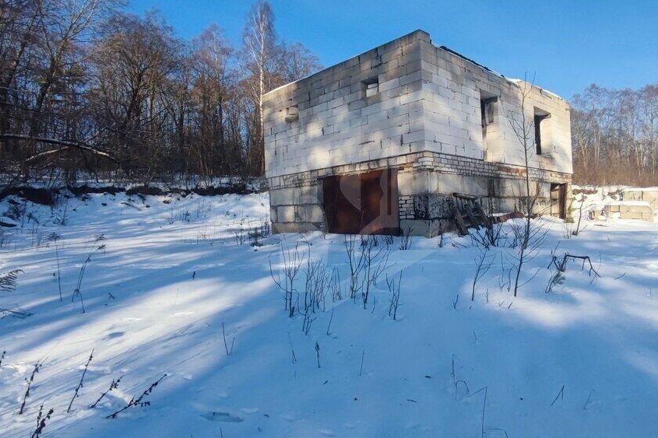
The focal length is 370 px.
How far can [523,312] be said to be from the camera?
283cm

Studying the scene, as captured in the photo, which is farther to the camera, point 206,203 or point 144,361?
point 206,203

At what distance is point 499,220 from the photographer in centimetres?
812

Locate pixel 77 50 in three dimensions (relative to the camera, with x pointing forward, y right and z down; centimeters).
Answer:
(1509, -983, -664)

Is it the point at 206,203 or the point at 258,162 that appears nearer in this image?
the point at 206,203

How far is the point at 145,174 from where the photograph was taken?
15388 millimetres

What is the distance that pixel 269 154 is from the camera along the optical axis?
10394 mm

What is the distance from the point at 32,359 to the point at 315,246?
4.97 m

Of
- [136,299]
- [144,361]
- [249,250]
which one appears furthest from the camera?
[249,250]

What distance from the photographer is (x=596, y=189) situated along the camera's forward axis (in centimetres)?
2209

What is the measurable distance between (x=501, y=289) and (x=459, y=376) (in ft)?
5.10

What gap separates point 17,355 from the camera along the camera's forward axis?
2324 mm

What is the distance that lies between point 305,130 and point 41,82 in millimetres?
9313

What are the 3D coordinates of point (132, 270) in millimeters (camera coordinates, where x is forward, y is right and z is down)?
(4762, -2421, 632)

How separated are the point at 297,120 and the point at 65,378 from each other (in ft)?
27.4

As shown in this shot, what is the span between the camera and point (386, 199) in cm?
794

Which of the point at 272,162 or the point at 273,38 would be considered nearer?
the point at 272,162

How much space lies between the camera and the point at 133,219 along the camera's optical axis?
13320mm

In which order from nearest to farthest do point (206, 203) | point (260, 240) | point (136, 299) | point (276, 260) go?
point (136, 299)
point (276, 260)
point (260, 240)
point (206, 203)

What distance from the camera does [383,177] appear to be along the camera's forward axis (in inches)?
313

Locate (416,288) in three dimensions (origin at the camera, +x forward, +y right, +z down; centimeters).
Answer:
(353, 85, 65)

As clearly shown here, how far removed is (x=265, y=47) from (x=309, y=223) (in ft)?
45.6

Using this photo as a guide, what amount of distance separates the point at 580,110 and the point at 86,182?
127 ft
